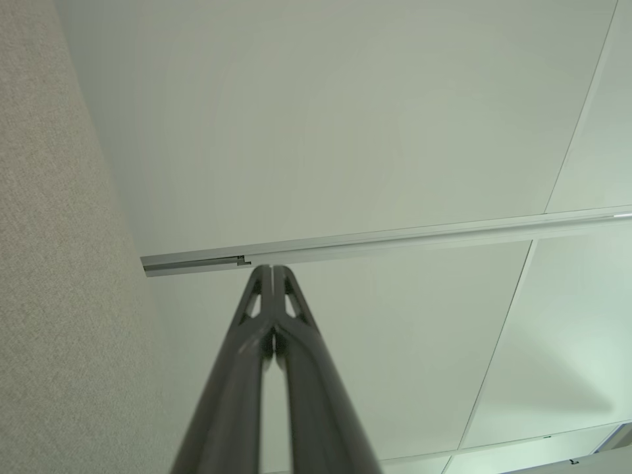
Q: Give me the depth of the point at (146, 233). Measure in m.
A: ~0.684 m
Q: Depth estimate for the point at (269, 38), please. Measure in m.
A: ~0.570 m
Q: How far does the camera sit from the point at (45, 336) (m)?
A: ~0.194 m
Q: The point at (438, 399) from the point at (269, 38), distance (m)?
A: ~1.213 m
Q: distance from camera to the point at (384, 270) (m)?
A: ~0.868 m
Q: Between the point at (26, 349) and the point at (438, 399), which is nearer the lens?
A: the point at (26, 349)
